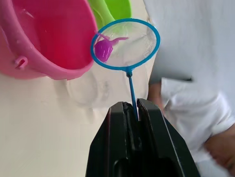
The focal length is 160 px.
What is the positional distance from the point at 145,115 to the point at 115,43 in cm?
12.6

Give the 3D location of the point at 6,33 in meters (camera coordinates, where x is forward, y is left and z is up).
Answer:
(0.120, 0.083, 0.042)

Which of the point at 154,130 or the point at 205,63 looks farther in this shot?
the point at 205,63

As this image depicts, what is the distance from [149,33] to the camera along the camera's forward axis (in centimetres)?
17.7

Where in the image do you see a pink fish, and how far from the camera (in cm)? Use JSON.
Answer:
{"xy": [102, 49], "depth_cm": 17.8}

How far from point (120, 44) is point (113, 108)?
0.11m

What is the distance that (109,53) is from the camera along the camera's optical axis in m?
0.17

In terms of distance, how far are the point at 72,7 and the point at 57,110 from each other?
0.15 meters

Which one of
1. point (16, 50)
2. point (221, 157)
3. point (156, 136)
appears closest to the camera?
point (156, 136)

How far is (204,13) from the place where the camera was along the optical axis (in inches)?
25.78

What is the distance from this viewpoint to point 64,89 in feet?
0.86

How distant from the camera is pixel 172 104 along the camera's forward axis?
0.82 metres

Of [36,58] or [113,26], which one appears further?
[113,26]

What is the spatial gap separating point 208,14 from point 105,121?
0.77 metres

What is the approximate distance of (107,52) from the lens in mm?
175

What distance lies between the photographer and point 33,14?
208 mm

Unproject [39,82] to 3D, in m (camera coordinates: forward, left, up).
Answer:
(0.226, 0.111, 0.008)

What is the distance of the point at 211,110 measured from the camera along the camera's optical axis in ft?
2.56
